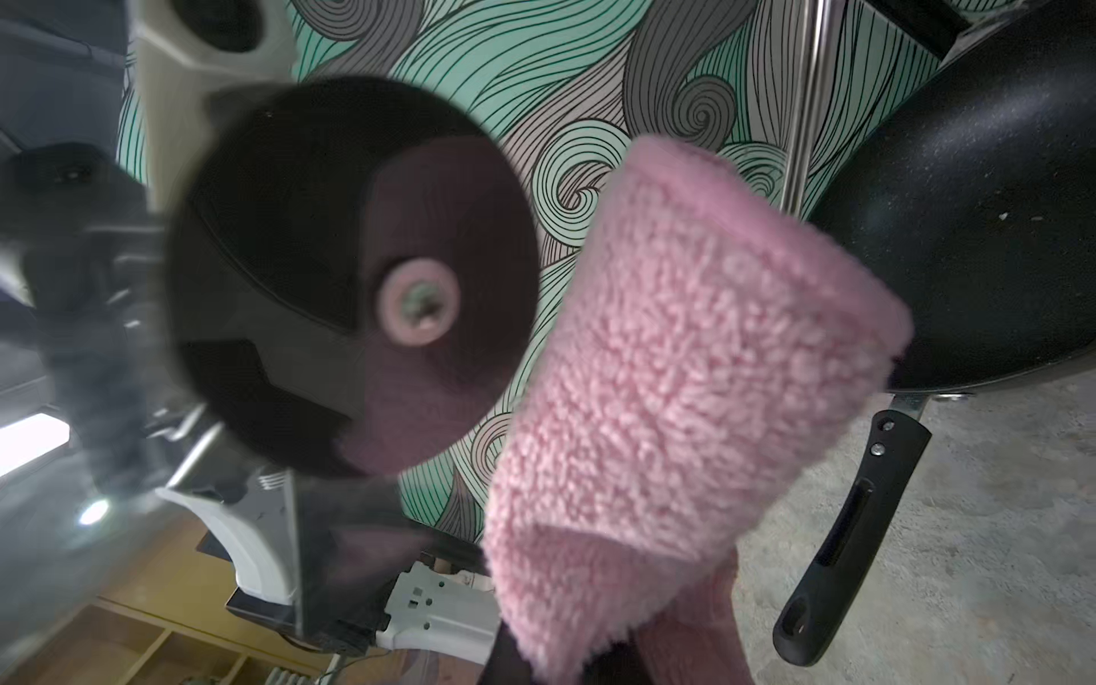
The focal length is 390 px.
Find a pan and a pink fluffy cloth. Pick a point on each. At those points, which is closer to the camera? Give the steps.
Pan: at (960, 203), depth ≈ 36.8 cm
Pink fluffy cloth: at (728, 338), depth ≈ 5.0 cm
Compare the depths: 5.0 < 36.8
Answer: pink fluffy cloth
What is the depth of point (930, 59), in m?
0.52
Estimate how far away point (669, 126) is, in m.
0.54
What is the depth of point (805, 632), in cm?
22.9
